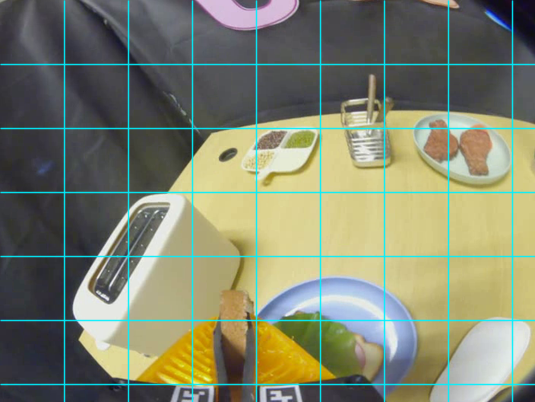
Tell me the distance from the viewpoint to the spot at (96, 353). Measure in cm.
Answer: 32 centimeters
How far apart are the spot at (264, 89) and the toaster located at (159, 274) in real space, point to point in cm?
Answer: 65 centimeters
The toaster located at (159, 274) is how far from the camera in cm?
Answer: 23 centimeters
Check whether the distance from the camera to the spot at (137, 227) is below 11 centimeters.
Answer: No
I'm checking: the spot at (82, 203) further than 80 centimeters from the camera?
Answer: No
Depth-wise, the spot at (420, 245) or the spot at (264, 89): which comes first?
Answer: The spot at (420, 245)
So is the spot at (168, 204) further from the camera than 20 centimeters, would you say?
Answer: Yes
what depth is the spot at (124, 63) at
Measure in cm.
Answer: 60 centimeters
